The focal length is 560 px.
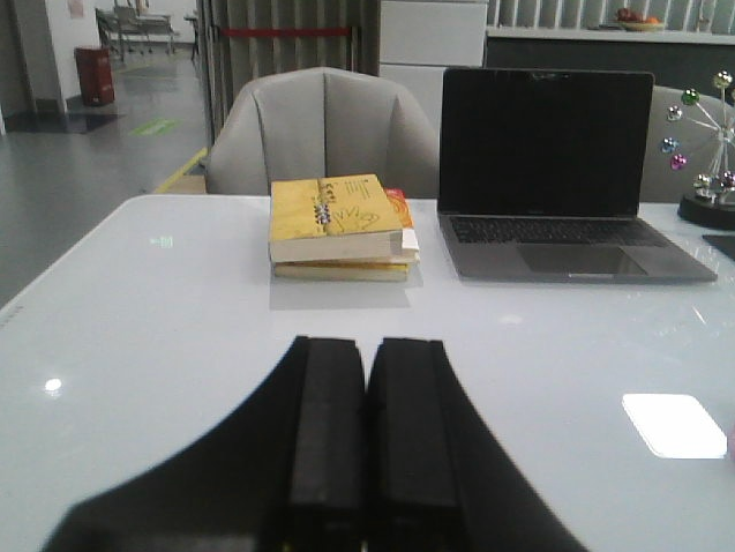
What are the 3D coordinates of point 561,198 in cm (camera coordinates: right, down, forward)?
(28.7, -11.5, 83.5)

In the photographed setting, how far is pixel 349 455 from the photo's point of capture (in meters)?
0.08

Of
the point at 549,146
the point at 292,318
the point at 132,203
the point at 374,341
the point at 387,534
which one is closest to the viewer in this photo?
the point at 387,534

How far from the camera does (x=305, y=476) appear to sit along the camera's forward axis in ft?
0.25

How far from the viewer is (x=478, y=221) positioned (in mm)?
811

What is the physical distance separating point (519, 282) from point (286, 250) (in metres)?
0.27

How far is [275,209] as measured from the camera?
2.249ft

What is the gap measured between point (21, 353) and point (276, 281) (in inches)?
9.99

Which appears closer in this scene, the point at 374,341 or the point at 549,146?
the point at 374,341

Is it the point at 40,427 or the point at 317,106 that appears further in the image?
the point at 317,106

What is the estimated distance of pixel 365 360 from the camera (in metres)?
0.51

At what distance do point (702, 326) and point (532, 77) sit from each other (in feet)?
1.31

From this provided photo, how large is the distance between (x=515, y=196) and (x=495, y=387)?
42.6 cm

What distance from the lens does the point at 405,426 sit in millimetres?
86

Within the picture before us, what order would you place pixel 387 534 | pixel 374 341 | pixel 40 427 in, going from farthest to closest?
1. pixel 374 341
2. pixel 40 427
3. pixel 387 534

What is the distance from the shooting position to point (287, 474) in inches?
2.98

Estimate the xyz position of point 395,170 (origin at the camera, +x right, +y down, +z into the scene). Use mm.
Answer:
(57, -217, 1154)

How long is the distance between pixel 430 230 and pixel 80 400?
1.622 ft

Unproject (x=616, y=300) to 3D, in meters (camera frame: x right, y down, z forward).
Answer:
(0.271, 0.027, 0.621)

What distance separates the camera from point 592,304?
61.4cm

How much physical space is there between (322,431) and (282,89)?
1137 mm

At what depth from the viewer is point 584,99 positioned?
2.600 ft

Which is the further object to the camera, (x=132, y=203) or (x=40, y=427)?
(x=132, y=203)
